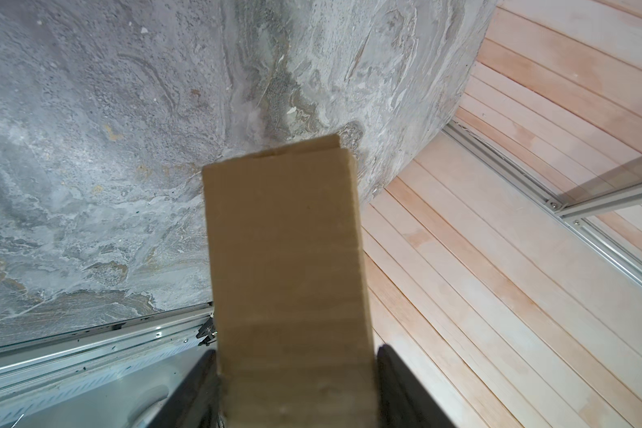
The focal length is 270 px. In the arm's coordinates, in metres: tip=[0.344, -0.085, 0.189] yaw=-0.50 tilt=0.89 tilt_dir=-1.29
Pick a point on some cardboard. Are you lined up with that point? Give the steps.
Cardboard: at (286, 269)
Where the gripper would land if lowered straight down: (294, 363)
Offset right in the image ~ 0.014 m (measured in the arm's xy plane; from this camera angle, the point appears left of the landing spot)
Offset up in the image ~ 0.021 m
Image right, in the arm's axes = (cos(yaw), sin(yaw)) = (cos(-0.50), sin(-0.50)) = (0.878, -0.479)
Image up, in the arm's axes = (-sin(yaw), cos(yaw)) = (0.479, 0.878)
Move = offset right * image right + offset up * image up = 0.014 * (0.878, -0.479) + 0.021 * (0.479, 0.878) = (0.022, 0.012) m
Target = tip + move = (0.344, -0.085) + (0.022, 0.012) = (0.366, -0.073) m
Distance to move = sqrt(0.022**2 + 0.012**2) = 0.025 m
Lined up (within 0.02 m)? 0.025 >= 0.02, so no
